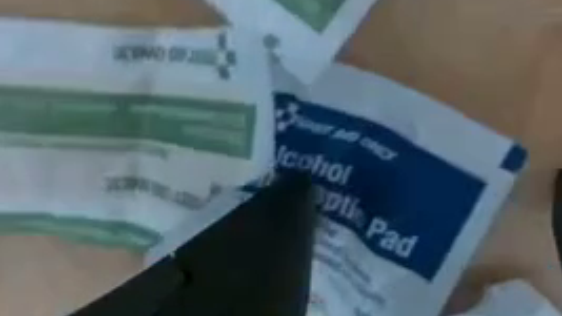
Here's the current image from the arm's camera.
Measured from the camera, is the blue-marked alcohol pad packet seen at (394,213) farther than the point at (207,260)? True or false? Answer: True
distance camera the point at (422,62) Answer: Around 9.7 centimeters
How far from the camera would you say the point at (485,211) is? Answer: Around 10.3 centimeters
